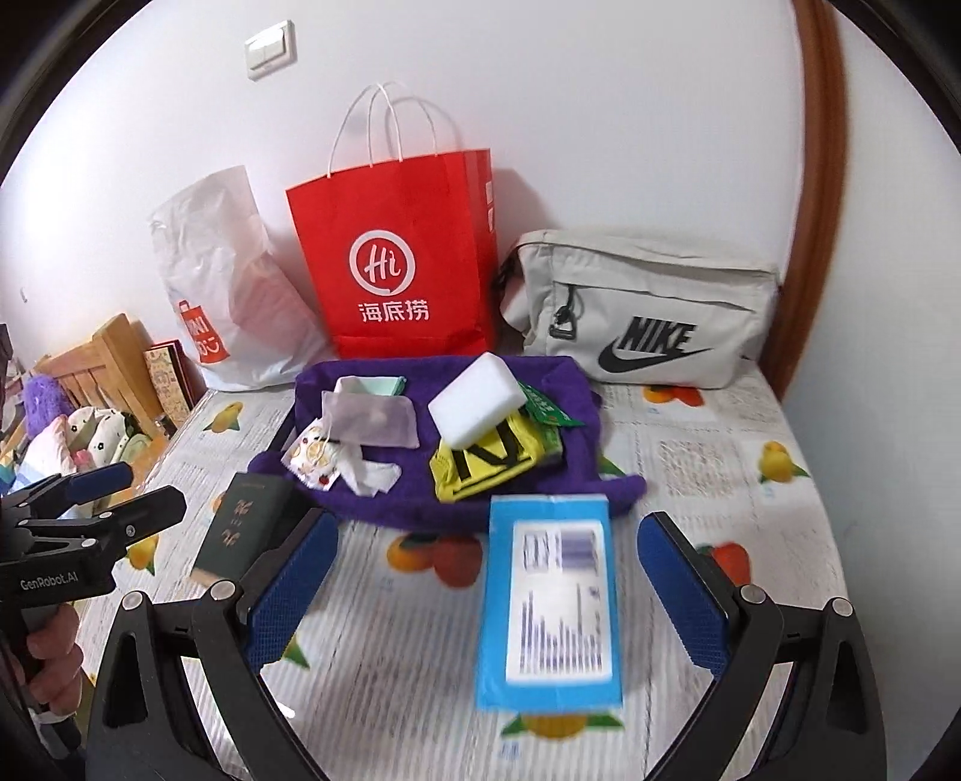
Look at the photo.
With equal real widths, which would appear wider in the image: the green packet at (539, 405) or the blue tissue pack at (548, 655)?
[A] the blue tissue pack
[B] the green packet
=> A
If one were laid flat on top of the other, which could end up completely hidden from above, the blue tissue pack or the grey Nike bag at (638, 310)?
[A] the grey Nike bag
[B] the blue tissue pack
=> B
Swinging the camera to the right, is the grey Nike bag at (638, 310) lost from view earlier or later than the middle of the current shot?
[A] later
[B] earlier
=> A
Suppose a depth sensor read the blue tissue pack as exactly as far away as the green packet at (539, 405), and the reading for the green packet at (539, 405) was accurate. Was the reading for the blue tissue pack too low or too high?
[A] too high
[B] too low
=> A
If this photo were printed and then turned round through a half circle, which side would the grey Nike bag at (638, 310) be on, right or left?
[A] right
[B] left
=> B
